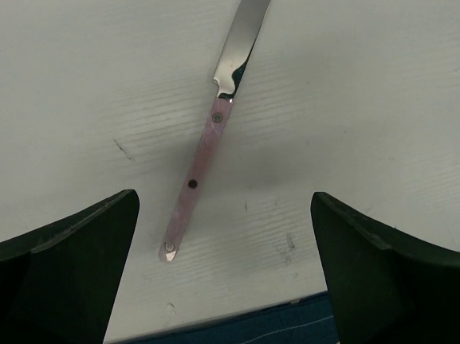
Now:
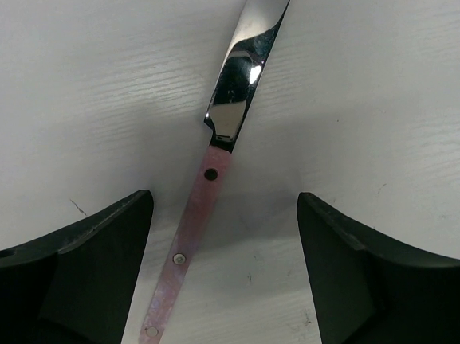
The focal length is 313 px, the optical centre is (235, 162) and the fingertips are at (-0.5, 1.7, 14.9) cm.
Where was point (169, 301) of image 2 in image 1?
[184, 221]
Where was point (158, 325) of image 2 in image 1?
[174, 241]
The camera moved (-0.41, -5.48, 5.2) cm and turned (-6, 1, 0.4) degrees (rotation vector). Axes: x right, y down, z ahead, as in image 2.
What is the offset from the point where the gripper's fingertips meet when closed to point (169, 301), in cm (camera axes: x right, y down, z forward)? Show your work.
Match in image 1: (184, 221)
Lens distortion: small
Corrected for the turn = (184, 221) rotated by (6, -1, -0.4) degrees = (179, 188)
Parallax in y = 188 - 301 = -113 px
Pixels from centre = 188 - 162 = 26 px
Depth = (focal length * move down - pixels from centre * move ahead) / parallax = (313 * (-5.48) - 26 * 5.2) / (-113) = (-1715.24 - 135.2) / (-113) = -1850.44 / (-113) = 16.4 cm
Right of the camera = (x - centre x) * depth / focal length = (169 - 235) * 16.4 / 313 = -3.5 cm
Down from the camera = (y - centre y) * depth / focal length = (301 - 162) * 16.4 / 313 = 7.3 cm
Offset = (right, down, depth) - fingertips = (-3.5, 7.3, 16.4) - (-0.5, 1.7, 14.9) = (-3.0, 5.6, 1.5) cm
Between the fingers? no
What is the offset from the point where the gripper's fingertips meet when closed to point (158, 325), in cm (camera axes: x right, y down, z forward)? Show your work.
Match in image 1: (174, 241)
Lens distortion: small
Corrected for the turn = (174, 241) rotated by (6, -1, -0.4) degrees = (170, 208)
Parallax in y = 208 - 325 = -117 px
Pixels from centre = 208 - 162 = 46 px
Depth = (focal length * move down - pixels from centre * move ahead) / parallax = (313 * (-5.48) - 46 * 5.2) / (-117) = (-1715.24 - 239.2) / (-117) = -1954.44 / (-117) = 16.7 cm
Right of the camera = (x - centre x) * depth / focal length = (158 - 235) * 16.7 / 313 = -4.1 cm
Down from the camera = (y - centre y) * depth / focal length = (325 - 162) * 16.7 / 313 = 8.7 cm
Offset = (right, down, depth) - fingertips = (-4.1, 8.7, 16.7) - (-0.5, 1.7, 14.9) = (-3.6, 7.0, 1.8) cm
Between the fingers? no
